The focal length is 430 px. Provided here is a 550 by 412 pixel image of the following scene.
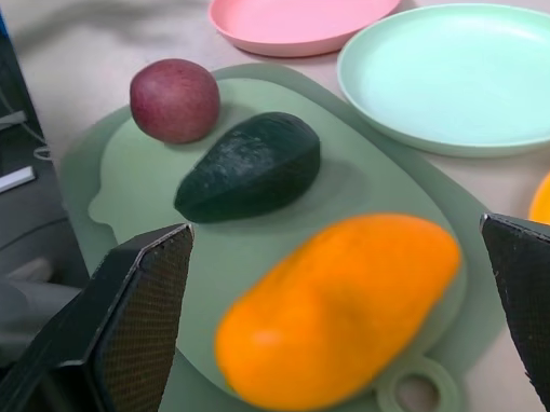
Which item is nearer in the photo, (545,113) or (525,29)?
(545,113)

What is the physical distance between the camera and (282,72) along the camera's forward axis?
14.20 inches

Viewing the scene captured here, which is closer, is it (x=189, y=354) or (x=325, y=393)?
(x=325, y=393)

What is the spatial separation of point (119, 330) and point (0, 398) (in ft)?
0.051

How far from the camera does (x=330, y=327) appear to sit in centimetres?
15.2

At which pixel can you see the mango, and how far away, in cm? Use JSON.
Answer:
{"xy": [336, 307], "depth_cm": 15.5}

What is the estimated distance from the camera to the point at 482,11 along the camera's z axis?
35.1cm

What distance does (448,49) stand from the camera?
0.353 meters

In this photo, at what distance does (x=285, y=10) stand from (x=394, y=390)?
0.401 metres

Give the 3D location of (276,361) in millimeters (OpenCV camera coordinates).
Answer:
(1, 55, 150)

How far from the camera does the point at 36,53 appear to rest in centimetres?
46.3

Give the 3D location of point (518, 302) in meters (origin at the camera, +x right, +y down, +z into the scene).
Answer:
(0.049, 0.020, 0.083)

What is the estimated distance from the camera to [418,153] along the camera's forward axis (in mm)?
271

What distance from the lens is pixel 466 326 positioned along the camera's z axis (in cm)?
19.2

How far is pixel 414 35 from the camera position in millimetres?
364

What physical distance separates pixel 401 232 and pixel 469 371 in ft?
0.226

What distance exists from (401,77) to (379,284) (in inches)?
9.04
